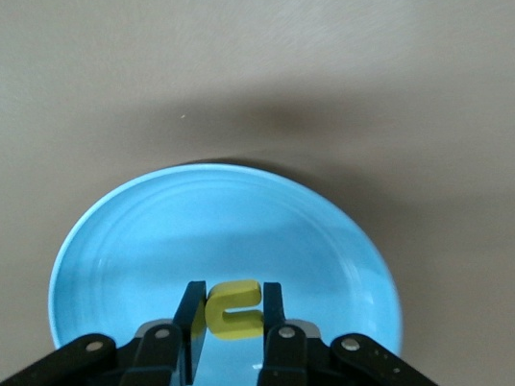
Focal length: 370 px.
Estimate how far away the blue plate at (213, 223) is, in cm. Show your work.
Physical size ≈ 17.3 cm
Opposite edges: (58, 253), (381, 260)
Size in pixels = √((381 - 58)² + (260 - 253)²) = 323 px
Depth = focal length × physical size / size in pixels = 370 × 17.3 / 323 = 19.8 cm
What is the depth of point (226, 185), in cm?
20.0
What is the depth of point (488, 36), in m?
0.183
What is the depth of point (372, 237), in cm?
21.3
